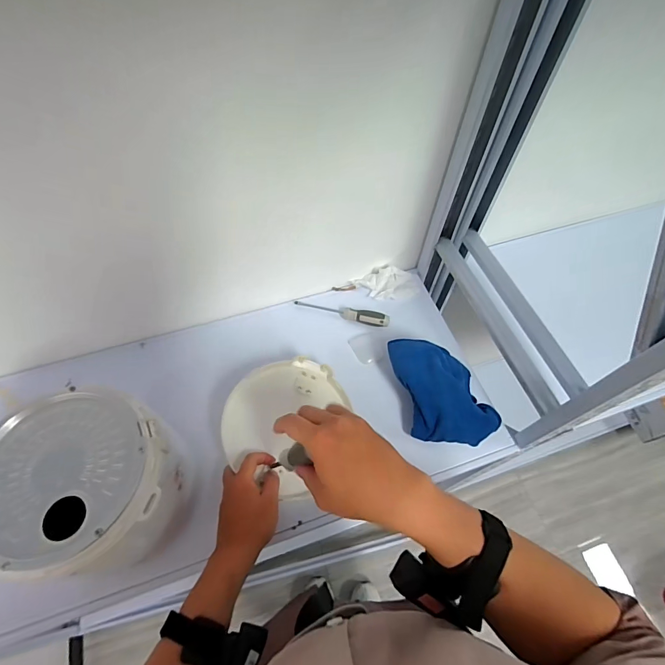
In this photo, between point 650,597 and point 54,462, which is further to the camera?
point 650,597

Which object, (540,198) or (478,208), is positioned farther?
(540,198)

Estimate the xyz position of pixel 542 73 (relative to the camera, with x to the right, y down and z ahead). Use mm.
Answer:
(269, -332, 483)

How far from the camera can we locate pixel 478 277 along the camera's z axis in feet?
2.278

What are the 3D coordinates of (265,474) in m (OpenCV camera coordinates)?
(-0.097, 0.204, 0.544)

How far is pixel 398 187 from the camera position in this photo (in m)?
0.657

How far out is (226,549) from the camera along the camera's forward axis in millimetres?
442

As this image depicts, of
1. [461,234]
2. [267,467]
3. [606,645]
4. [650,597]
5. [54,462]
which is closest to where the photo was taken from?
[606,645]

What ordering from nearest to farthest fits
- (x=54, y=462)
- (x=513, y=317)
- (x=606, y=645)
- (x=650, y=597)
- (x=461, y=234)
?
(x=606, y=645) < (x=54, y=462) < (x=513, y=317) < (x=461, y=234) < (x=650, y=597)

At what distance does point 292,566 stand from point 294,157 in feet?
4.471

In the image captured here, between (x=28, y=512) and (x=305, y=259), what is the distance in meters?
0.562

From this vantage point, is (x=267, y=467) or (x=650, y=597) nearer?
(x=267, y=467)

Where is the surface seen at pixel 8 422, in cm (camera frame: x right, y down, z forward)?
(-36.9, 10.3, 42.8)

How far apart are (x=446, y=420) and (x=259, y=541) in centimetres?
31.2

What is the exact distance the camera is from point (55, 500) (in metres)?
0.398

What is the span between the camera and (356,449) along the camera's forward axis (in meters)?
0.337

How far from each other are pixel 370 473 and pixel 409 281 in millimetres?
524

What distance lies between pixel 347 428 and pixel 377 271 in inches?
18.35

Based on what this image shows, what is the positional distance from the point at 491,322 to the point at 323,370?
29.5cm

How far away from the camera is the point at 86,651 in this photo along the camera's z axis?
4.052 feet

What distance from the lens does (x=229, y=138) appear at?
2.110 ft

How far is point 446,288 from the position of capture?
0.890 meters

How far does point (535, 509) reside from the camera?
146.7 cm
